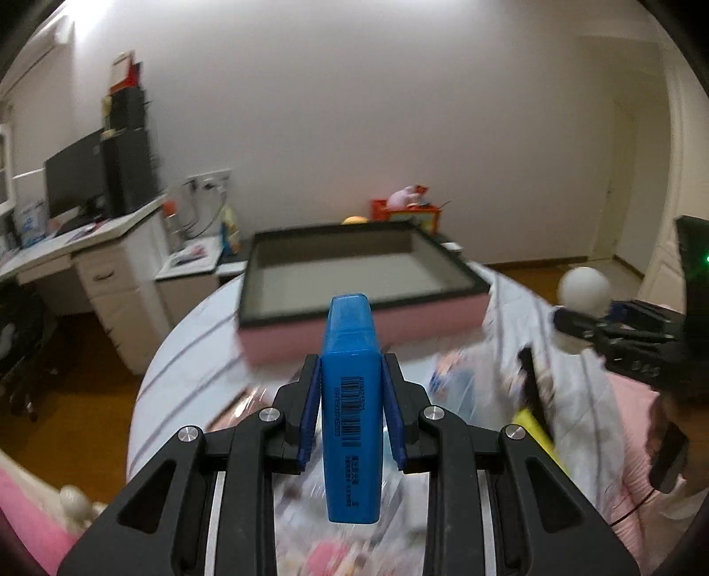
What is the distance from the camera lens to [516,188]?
1.62 metres

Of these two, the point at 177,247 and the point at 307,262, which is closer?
the point at 307,262

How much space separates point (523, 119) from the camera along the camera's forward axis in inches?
52.72

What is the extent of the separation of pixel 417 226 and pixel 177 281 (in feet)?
3.35

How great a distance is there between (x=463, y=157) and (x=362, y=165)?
0.66 meters

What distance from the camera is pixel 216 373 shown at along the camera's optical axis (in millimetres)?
244

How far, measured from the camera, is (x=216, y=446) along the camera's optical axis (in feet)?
0.20

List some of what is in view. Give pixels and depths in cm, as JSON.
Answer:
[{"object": "flat blue marker", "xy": [350, 426], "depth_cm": 9.3}, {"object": "white figurine", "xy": [582, 288], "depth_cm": 14.8}, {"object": "pink box", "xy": [432, 319], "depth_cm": 28.4}]

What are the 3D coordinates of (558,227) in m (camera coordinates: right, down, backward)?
(1.936, -0.595, -1.920)

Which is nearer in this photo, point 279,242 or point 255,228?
point 279,242

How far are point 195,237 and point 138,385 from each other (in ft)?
2.71

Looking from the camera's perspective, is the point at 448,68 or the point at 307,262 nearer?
the point at 307,262

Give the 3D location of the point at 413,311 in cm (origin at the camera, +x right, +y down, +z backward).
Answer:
(6.6, 2.0, -27.1)

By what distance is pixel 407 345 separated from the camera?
286 mm

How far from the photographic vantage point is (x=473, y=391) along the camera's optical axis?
0.490 feet

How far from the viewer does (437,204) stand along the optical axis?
155.5cm

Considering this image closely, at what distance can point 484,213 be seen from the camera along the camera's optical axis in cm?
166.9

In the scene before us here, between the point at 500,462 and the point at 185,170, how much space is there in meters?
1.51
